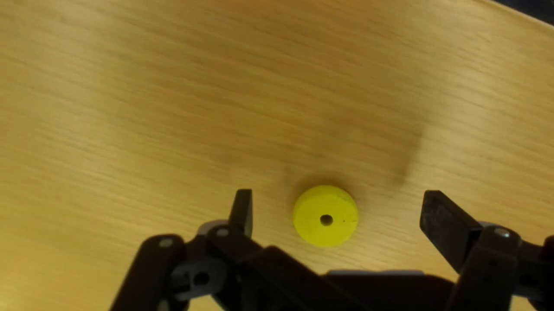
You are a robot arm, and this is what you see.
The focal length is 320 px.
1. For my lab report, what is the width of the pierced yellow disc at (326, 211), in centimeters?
3.6 cm
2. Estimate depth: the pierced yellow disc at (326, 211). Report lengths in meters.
0.177 m
